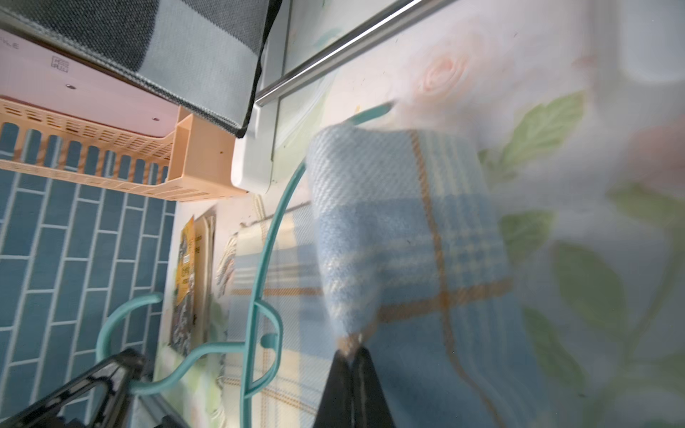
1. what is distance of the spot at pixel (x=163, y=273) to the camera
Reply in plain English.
Approximately 25.5 inches.
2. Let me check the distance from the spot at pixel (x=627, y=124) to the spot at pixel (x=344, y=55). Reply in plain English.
roughly 8.9 inches
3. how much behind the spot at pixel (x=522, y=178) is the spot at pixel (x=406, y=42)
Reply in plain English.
The spot at pixel (x=406, y=42) sits 3.1 inches further back.
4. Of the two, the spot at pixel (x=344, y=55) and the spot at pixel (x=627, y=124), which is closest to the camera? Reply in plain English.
The spot at pixel (x=627, y=124) sits closer.
